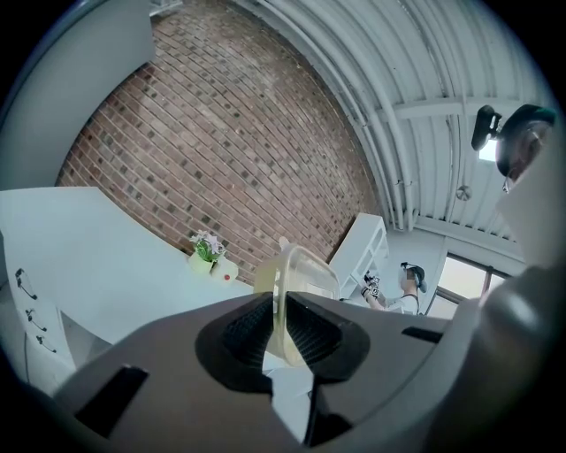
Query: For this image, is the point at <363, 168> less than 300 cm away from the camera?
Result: Yes.
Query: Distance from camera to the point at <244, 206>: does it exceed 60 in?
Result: No.
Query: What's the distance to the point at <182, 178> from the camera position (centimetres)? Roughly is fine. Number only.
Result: 59
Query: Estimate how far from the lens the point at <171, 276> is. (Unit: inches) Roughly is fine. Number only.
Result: 17
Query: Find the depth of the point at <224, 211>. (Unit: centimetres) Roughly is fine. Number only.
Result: 74
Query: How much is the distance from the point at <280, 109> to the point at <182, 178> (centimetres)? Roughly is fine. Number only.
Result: 77
